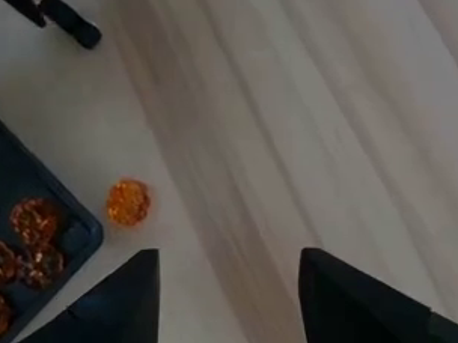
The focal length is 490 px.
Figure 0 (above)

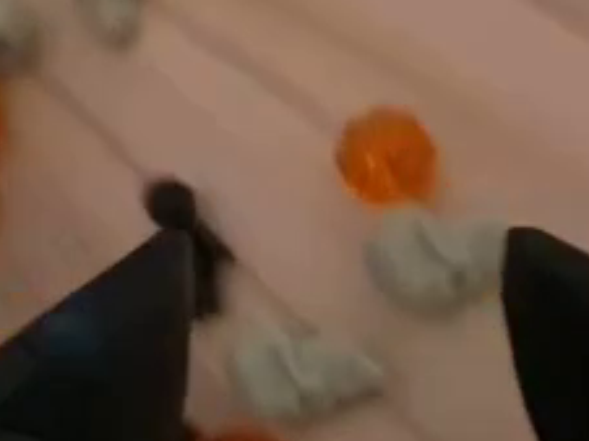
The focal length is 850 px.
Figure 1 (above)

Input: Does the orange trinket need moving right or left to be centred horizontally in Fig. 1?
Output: Left.
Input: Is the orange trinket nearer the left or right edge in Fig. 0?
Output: Left.
